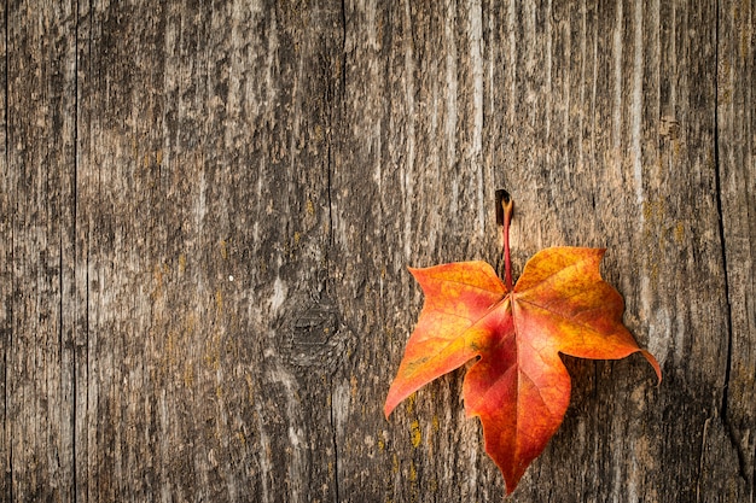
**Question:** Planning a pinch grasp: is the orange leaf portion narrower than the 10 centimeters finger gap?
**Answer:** yes

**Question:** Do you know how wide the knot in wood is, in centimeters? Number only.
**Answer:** 2.1

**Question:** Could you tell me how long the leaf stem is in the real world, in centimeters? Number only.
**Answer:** 3.0

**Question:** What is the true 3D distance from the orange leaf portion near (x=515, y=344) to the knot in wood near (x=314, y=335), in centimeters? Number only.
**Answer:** 6.2

